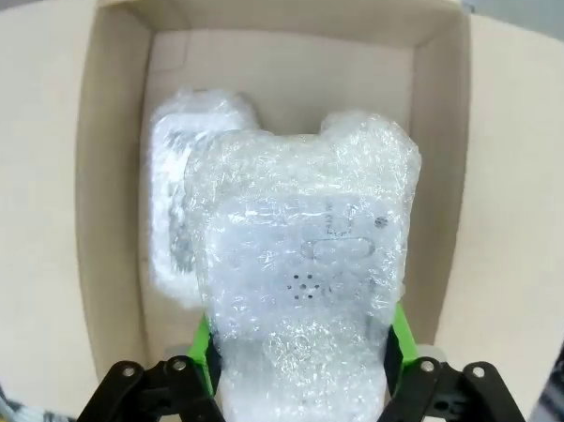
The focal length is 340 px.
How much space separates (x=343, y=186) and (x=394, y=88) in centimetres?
22.6

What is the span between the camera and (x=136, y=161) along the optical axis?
0.290 meters

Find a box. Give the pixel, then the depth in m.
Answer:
(171,212), 0.250 m

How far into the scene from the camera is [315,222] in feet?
0.338

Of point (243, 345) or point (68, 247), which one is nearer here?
point (243, 345)

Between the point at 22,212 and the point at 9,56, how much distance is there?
0.383 feet

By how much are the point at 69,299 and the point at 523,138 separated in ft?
1.100

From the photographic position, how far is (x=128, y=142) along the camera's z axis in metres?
0.269

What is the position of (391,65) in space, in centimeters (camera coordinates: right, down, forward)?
(10.0, -13.4, 28.2)

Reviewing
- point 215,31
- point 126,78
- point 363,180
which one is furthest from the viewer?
point 215,31

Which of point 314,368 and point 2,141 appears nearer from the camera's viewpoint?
point 314,368

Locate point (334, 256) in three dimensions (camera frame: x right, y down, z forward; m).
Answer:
(0.017, 0.014, 0.106)

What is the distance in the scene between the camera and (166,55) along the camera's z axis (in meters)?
0.281

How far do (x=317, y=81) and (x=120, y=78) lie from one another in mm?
167

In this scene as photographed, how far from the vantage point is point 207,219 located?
0.332 ft

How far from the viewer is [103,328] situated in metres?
0.240

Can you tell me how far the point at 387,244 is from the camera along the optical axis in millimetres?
106

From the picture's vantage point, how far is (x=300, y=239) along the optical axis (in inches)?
4.10
